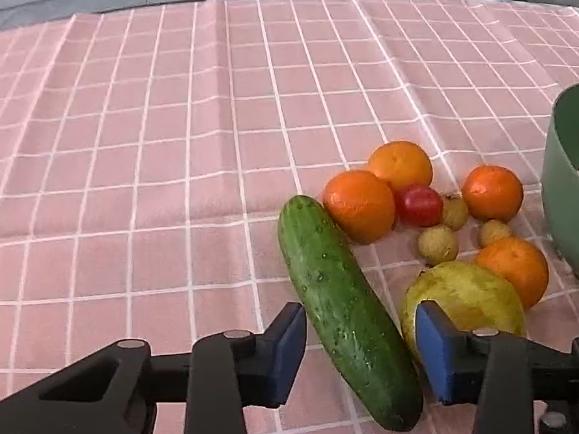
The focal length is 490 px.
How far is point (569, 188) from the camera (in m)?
0.268
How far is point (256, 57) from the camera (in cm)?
45.3
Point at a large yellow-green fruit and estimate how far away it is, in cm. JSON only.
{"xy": [472, 296], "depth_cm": 22.3}
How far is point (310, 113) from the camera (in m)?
0.401
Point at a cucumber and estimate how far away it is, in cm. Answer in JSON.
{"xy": [363, 343], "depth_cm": 22.8}
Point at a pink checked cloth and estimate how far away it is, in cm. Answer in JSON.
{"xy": [49, 193], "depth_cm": 30.4}
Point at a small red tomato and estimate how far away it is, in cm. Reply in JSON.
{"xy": [417, 204], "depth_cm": 29.9}
